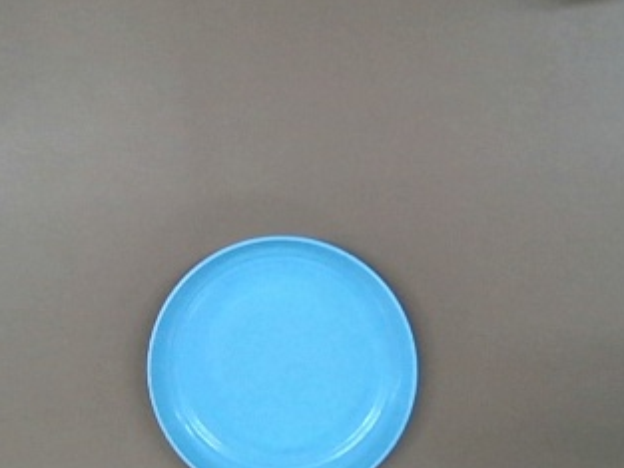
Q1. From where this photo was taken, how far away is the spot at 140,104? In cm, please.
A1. 58.7 cm

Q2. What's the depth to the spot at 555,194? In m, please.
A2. 0.594 m

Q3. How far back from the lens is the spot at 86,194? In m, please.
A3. 0.588 m

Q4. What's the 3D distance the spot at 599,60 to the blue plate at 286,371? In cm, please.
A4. 33.3 cm

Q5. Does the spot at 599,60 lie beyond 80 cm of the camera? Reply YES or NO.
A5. NO

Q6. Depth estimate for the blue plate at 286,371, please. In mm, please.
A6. 588 mm

